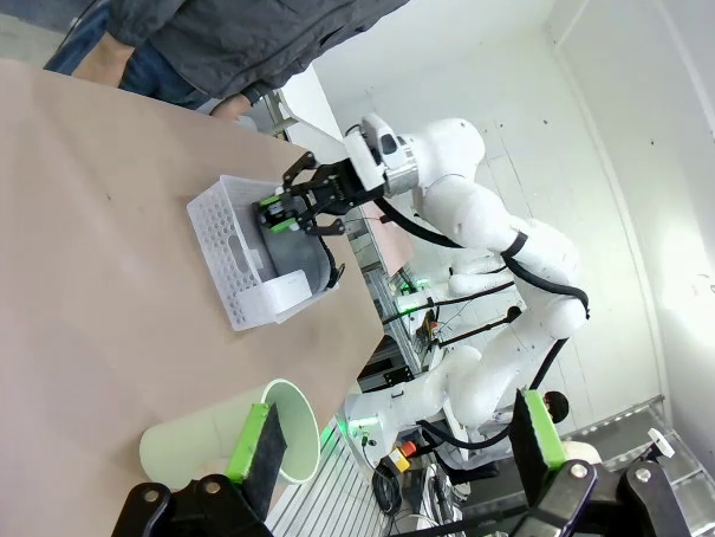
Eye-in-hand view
What's the z-distance of pixel (611, 182) from the camera, in meters? Roughly is fine.
Answer: 2.8 metres
What's the z-distance of pixel (437, 17) from the camera, in meters? Roughly is fine.
Answer: 2.4 metres
What's the z-distance of pixel (141, 322) from the camera, in meters? Roughly is fine.
Answer: 0.4 metres
What's the z-distance of pixel (239, 351) from the camera, in meters? Roughly is fine.
Answer: 0.6 metres
What's the z-distance of pixel (482, 24) from the camera, in meters? Roughly is fine.
Answer: 2.6 metres
What's the z-distance of pixel (694, 431) from the camera, in meters? Roughly is fine.
Answer: 2.5 metres
